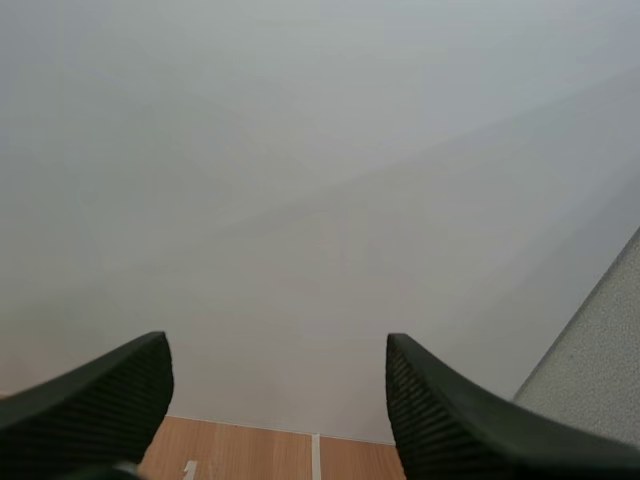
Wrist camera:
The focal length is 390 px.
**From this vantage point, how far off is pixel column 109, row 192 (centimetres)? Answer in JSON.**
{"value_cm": 36.3}

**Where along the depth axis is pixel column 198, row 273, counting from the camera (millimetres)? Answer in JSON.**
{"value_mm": 416}

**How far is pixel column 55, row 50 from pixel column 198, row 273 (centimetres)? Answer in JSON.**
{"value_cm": 23.0}

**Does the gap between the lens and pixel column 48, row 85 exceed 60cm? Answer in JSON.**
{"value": false}

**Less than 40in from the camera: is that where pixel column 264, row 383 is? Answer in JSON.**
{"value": true}

